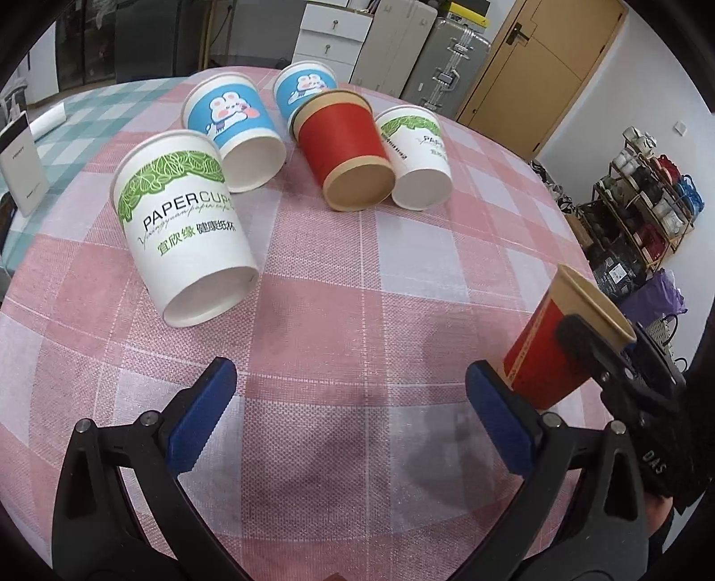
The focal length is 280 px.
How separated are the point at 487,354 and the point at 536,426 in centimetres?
12.4

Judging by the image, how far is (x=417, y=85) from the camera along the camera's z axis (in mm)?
1271

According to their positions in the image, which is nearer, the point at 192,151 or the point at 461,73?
the point at 192,151

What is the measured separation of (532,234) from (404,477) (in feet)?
1.062

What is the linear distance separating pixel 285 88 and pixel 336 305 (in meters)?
0.217

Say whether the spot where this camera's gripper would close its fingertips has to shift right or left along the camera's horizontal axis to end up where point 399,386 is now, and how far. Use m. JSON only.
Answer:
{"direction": "right", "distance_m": 0.029}

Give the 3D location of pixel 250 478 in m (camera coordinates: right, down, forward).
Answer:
(-0.048, 0.094, 0.101)

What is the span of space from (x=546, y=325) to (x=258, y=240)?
187 mm

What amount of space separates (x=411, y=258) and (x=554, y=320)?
11.4 cm

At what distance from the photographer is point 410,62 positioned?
1159 mm

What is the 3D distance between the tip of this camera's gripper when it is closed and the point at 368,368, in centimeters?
2.6

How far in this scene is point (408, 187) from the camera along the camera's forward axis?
20.8 cm

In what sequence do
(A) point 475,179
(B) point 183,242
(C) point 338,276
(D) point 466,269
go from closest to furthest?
(B) point 183,242
(C) point 338,276
(D) point 466,269
(A) point 475,179

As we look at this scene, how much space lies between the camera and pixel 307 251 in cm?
18.0

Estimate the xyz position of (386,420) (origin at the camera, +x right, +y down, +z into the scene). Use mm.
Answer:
(20, 75, 136)

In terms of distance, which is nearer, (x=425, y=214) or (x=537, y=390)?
(x=537, y=390)

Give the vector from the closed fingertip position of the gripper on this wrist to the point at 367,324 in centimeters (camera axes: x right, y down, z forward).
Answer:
(1.0, -1.0, 3.4)

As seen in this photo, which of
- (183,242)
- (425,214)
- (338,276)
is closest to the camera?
(183,242)

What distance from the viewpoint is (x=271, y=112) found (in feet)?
0.879

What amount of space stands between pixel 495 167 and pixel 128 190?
1.544 ft

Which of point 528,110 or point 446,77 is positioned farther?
point 528,110

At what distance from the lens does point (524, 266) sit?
25.3cm

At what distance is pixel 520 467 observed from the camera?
0.194 ft

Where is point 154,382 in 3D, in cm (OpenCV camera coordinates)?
(-10.1, 5.2, 10.9)

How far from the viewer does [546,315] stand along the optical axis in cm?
12.9

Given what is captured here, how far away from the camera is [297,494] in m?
0.103

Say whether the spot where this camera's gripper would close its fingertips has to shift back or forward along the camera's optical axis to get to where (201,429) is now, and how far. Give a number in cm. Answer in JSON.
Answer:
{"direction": "back", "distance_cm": 5.2}
